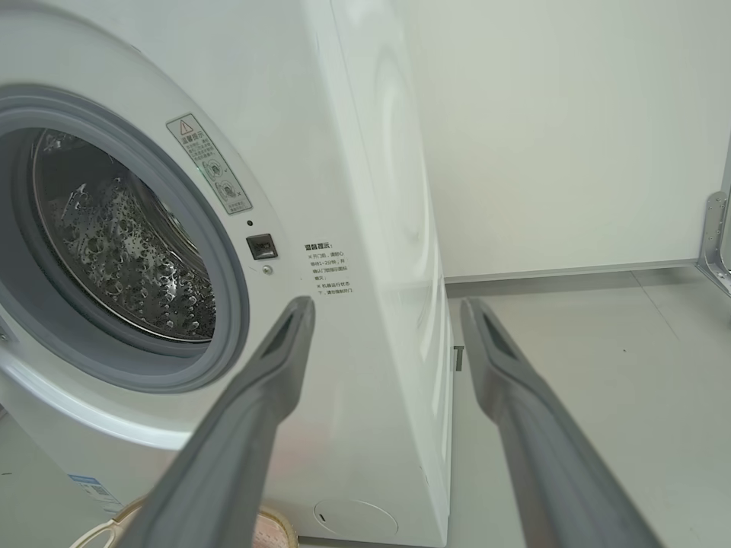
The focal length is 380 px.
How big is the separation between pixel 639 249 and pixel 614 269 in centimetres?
6.2

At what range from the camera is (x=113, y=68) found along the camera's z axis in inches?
9.61

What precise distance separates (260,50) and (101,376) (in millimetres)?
387

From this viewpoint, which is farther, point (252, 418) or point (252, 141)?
point (252, 141)

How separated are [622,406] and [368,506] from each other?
43.3cm

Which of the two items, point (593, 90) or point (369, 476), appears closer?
point (369, 476)

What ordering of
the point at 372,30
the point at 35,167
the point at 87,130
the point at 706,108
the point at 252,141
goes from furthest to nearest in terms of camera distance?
the point at 706,108
the point at 35,167
the point at 372,30
the point at 87,130
the point at 252,141

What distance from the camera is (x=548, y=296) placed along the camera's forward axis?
0.877 metres

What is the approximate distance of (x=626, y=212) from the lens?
0.741m

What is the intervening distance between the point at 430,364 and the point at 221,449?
421 mm

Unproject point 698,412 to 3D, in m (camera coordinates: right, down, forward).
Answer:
(0.495, 0.206, 0.532)

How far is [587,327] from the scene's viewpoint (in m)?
0.751

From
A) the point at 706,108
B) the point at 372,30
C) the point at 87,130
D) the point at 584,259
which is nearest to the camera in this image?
the point at 87,130

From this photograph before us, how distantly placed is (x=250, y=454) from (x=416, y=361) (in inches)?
12.70

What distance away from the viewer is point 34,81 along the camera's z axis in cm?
25.9

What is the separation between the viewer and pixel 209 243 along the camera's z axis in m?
0.296

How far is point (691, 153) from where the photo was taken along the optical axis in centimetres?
66.0

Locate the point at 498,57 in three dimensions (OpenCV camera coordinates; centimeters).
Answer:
(23.3, -37.9, 64.7)

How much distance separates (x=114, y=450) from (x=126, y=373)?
0.433ft

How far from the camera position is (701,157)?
2.162ft

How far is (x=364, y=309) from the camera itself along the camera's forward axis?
28.2 centimetres

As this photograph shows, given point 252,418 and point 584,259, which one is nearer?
point 252,418

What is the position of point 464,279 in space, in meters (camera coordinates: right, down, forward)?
(0.240, 0.016, 0.905)
